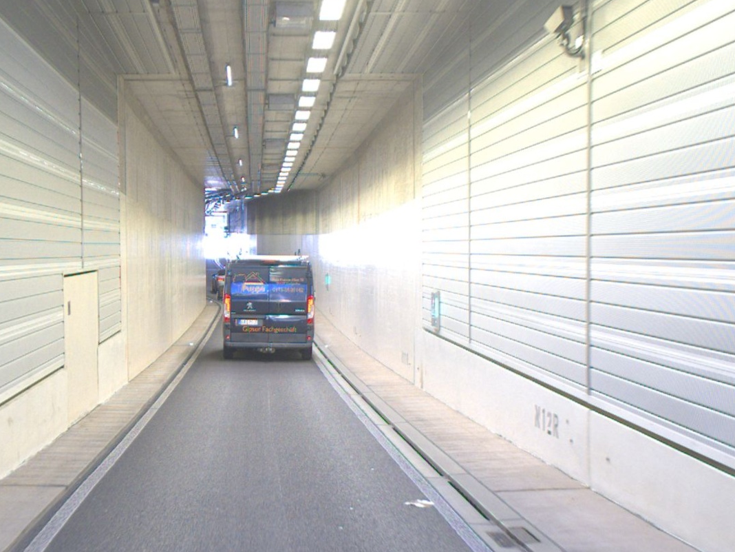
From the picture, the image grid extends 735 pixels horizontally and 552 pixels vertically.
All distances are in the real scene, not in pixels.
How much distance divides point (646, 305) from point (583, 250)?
155 cm

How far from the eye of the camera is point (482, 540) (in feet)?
24.4

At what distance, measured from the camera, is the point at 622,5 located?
27.9 ft

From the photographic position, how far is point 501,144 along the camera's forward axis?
40.8ft

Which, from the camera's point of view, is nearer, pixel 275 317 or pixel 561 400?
pixel 561 400

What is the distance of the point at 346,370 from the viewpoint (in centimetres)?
2244

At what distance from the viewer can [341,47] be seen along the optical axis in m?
16.1

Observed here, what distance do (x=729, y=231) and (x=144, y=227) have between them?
15762mm

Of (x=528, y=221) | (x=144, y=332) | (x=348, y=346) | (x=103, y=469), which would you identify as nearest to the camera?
(x=103, y=469)

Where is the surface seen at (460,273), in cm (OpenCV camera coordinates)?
(123, -3, 1495)

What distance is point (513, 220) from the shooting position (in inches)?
470

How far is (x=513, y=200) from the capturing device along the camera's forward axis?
1191cm

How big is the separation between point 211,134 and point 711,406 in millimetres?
18107

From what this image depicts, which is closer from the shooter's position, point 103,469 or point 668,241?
point 668,241

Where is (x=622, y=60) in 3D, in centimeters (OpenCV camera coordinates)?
(189, -152, 848)

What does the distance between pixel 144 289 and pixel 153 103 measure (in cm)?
336

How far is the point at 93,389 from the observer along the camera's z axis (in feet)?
46.7

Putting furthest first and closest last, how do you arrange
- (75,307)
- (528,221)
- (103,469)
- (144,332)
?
(144,332), (75,307), (528,221), (103,469)

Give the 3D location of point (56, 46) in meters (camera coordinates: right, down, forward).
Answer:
(-3.33, -2.34, 11.75)

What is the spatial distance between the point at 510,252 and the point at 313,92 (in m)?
7.47

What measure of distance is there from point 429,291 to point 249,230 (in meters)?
56.3

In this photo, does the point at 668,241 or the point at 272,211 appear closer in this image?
the point at 668,241

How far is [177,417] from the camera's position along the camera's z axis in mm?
14367
